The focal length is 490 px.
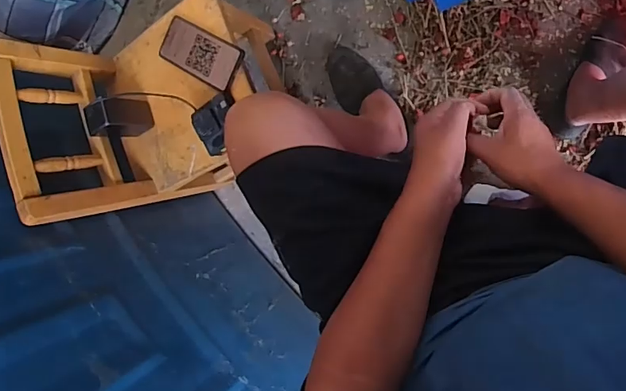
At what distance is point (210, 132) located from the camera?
755 mm

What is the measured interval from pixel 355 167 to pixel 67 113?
20.62 inches

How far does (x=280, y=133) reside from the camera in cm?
51.8

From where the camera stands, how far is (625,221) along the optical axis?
381 mm

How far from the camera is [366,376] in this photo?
1.361 feet

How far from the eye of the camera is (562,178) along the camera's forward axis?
437 mm

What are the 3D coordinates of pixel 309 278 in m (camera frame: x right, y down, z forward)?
(-0.007, 0.092, 0.544)

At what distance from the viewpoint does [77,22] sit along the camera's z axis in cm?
124.3

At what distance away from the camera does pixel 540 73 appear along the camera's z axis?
0.888 m

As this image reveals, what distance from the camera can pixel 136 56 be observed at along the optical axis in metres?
0.842

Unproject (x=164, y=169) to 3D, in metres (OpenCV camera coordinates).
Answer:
(-0.265, -0.034, 0.839)

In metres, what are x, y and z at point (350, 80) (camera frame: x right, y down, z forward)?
(0.071, -0.224, 0.939)

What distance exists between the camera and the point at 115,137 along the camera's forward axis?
0.853 meters
